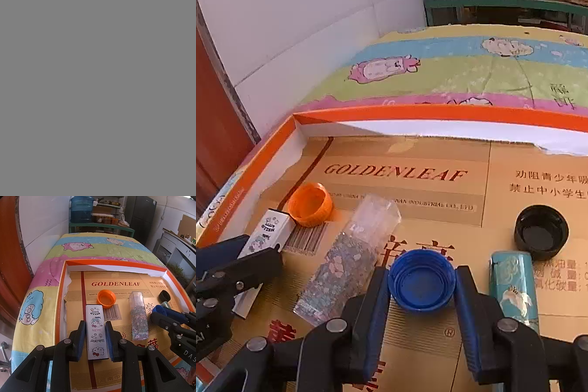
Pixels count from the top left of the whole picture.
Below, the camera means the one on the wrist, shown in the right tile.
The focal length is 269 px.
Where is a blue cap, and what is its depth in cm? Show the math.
Pixel: (422, 280)
Opposite edges: (422, 248), (422, 312)
Apparent size = 312 - 248 = 64 px
Actual size ≈ 3.0 cm
Distance = focal length · actual size / apparent size = 269 · 3.0 / 64 = 12.6 cm
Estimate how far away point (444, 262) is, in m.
0.12
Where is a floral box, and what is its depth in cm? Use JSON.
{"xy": [349, 254], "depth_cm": 13.2}
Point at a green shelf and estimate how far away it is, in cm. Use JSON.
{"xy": [520, 5], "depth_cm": 78.7}
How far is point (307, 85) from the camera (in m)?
0.36
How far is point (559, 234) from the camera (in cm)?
13.2
